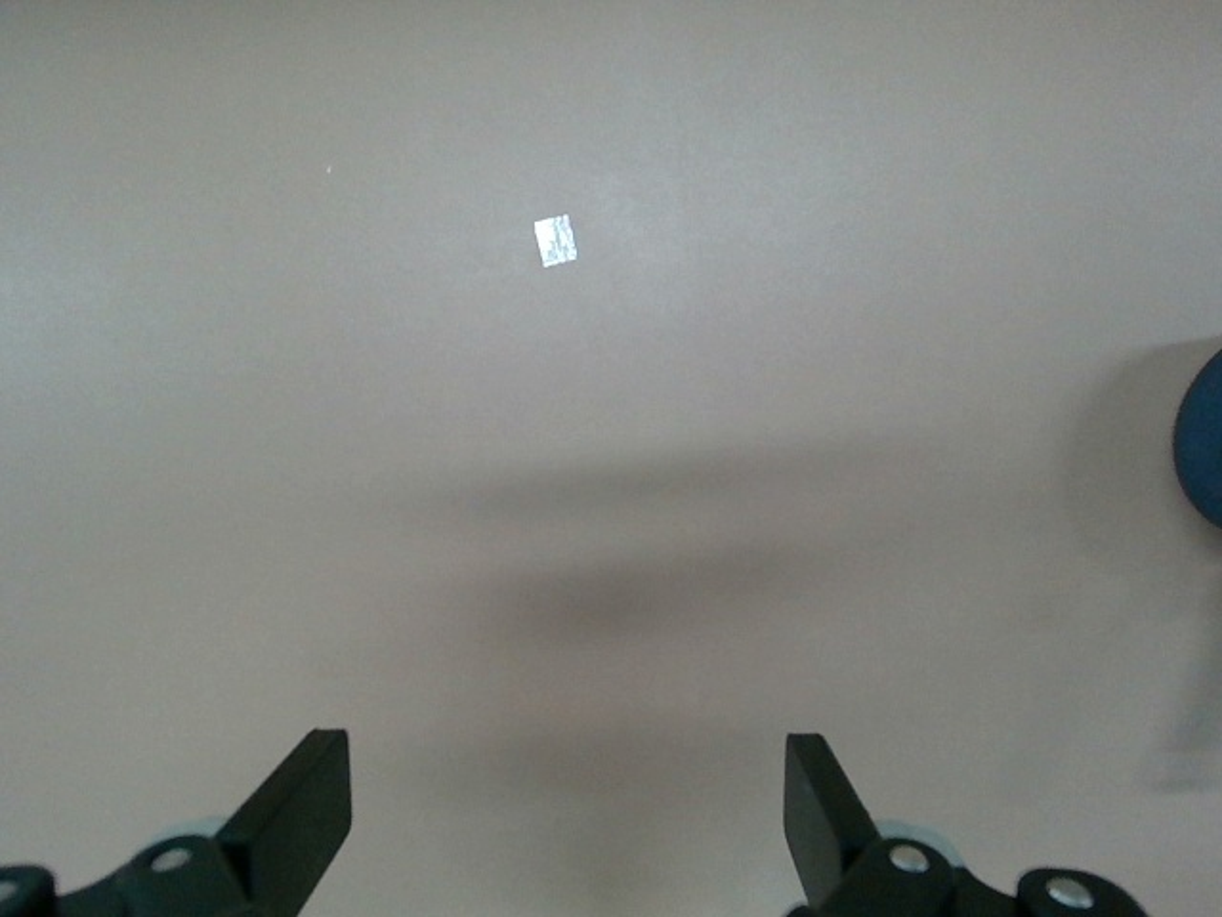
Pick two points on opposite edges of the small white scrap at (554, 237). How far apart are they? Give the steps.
True size ≈ 3.1 cm
Edges: (550, 217), (561, 262)
Apparent size = √((561 - 550)² + (262 - 217)²) = 46 px
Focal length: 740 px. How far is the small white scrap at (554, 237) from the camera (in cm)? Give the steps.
Distance = focal length · true size / apparent size = 740 · 3.1 / 46 = 49.9 cm
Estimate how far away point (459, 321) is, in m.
0.519
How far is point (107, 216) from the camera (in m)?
0.516
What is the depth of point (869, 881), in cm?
10.0
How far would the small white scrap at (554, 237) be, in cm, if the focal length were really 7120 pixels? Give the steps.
Distance = focal length · true size / apparent size = 7120 · 3.1 / 46 = 479.8 cm
